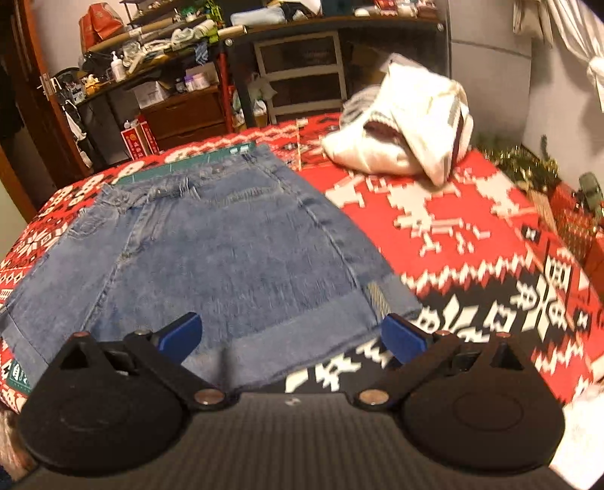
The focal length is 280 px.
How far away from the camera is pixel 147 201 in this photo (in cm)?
34.2

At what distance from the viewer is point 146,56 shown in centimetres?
105.5

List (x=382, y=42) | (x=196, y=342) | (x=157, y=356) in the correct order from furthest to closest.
(x=382, y=42) → (x=196, y=342) → (x=157, y=356)

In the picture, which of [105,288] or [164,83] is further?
[164,83]

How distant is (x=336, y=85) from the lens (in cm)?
136.1

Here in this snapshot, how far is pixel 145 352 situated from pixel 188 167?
411 mm

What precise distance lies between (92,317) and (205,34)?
1.448 metres

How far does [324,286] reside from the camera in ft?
0.679

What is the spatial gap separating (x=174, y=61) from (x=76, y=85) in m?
0.811

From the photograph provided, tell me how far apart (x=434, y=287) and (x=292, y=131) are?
0.385 m

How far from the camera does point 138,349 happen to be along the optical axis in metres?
0.073

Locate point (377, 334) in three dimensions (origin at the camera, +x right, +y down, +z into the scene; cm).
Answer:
(5.7, 5.8, 17.3)

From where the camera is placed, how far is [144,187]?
403mm

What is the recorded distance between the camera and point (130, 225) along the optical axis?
0.323 meters

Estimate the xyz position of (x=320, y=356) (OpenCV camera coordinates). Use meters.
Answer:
(0.018, 0.070, 0.168)

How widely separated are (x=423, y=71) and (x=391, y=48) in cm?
112.9

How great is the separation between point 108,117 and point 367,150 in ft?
7.264

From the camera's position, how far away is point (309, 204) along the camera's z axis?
0.932ft

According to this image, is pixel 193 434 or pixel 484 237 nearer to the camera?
pixel 193 434

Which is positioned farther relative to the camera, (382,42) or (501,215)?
(382,42)

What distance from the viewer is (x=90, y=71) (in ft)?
3.834

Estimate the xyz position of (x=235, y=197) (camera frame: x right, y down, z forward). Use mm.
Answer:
(-64, -56, 311)

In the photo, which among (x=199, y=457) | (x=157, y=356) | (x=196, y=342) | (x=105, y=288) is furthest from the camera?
(x=105, y=288)
